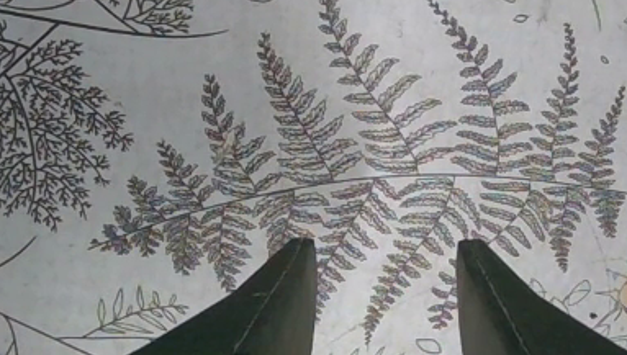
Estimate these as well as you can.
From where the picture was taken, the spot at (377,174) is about 0.201m away.
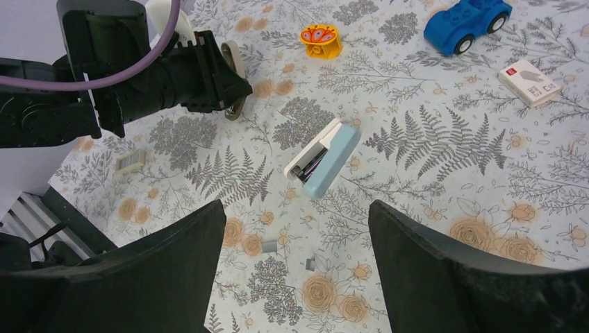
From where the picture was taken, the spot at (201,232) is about 0.115m away.
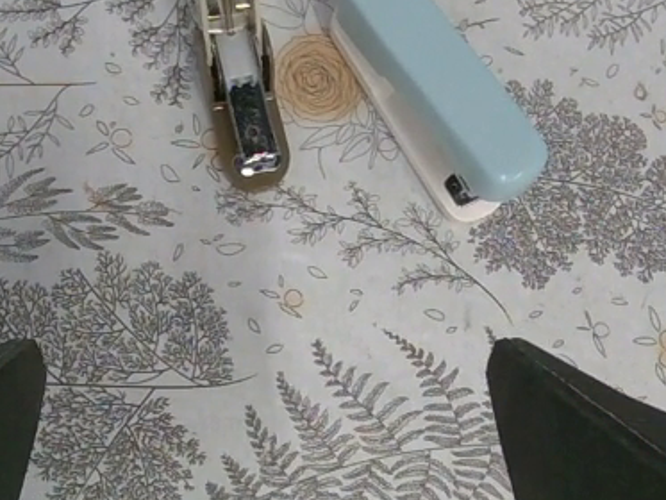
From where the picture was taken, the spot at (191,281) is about 0.303m away.
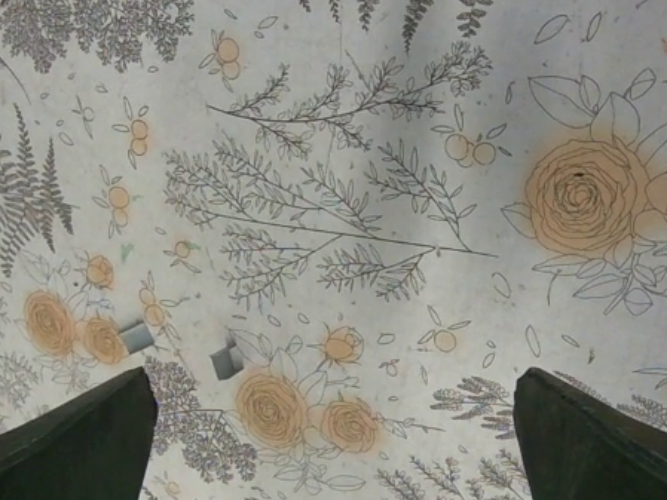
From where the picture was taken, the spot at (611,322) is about 0.230m away.
